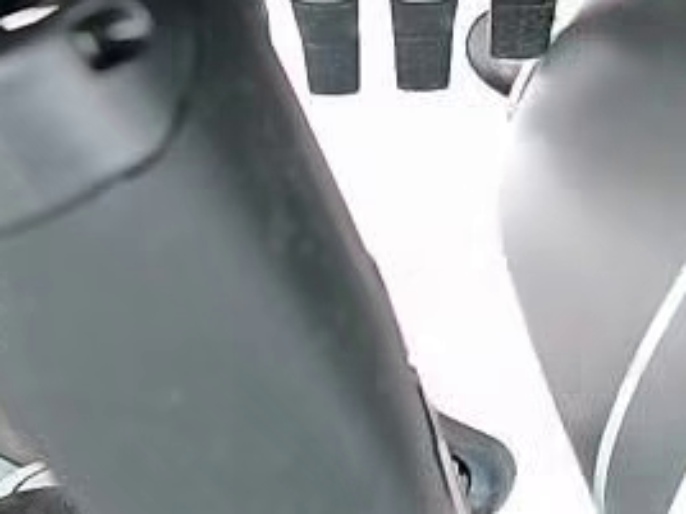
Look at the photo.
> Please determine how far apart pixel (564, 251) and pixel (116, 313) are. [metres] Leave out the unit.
0.066
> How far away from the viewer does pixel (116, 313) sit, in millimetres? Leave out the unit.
62
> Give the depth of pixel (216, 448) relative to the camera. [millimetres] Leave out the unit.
72
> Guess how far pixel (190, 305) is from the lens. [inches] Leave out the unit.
2.5
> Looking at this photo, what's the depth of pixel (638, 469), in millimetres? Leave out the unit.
90
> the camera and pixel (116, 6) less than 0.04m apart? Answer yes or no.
No
